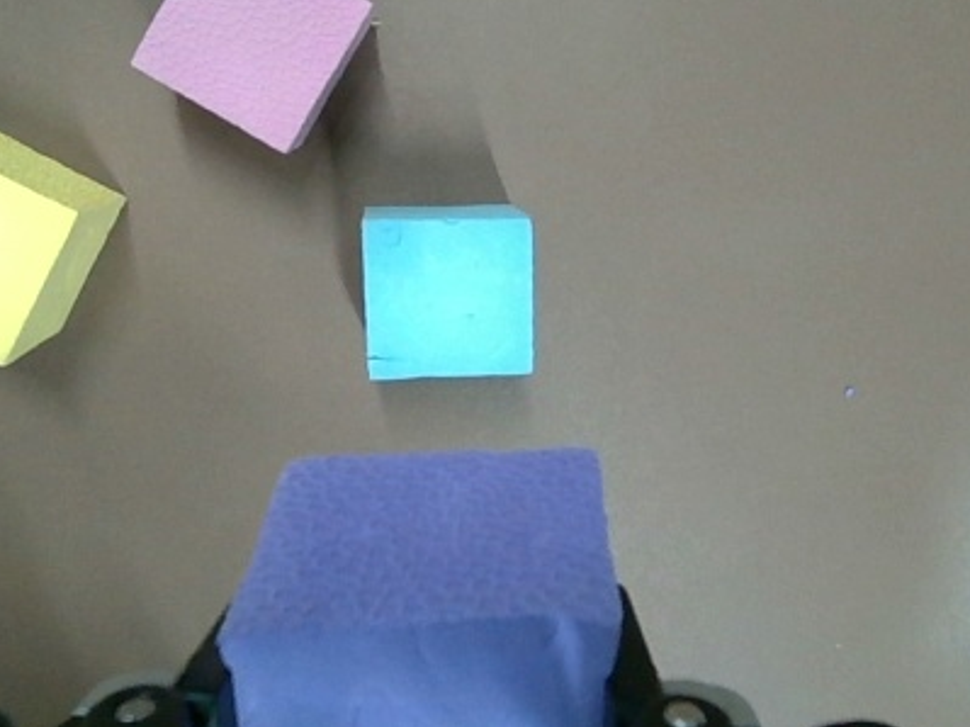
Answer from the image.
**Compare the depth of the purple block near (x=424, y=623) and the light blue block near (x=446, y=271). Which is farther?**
Probably the light blue block.

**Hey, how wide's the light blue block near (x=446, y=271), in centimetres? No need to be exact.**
Probably around 6 cm.

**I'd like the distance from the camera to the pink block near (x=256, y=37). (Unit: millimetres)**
About 318 mm from the camera.

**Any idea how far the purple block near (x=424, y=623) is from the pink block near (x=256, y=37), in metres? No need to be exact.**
I get 0.24 m.

